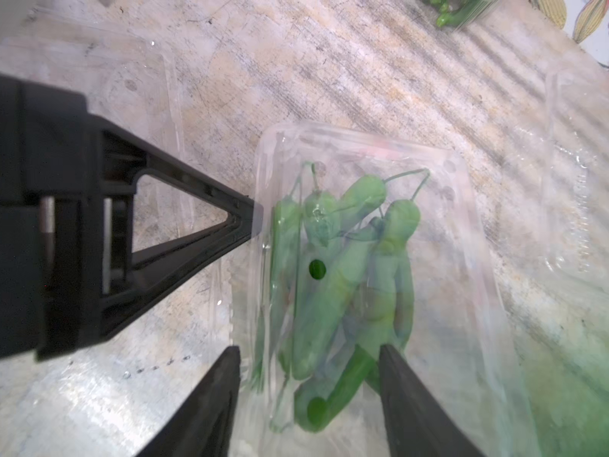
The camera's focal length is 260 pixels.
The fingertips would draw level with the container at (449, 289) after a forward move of 106 mm.
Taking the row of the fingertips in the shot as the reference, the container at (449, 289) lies above it.
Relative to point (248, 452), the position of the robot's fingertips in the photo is higher.
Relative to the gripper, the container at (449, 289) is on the right.
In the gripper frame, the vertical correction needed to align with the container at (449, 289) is 58 mm down.
